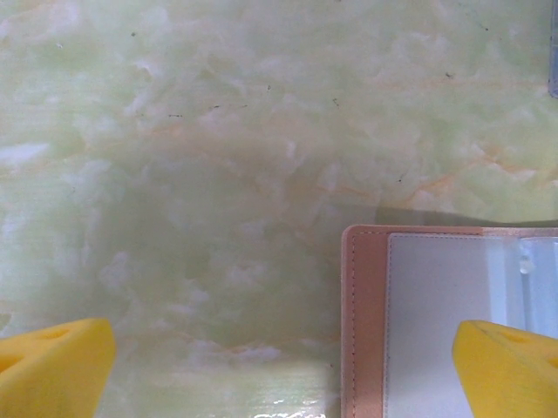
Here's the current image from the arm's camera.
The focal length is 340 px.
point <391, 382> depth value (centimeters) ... 12
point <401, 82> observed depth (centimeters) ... 15
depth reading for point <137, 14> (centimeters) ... 15
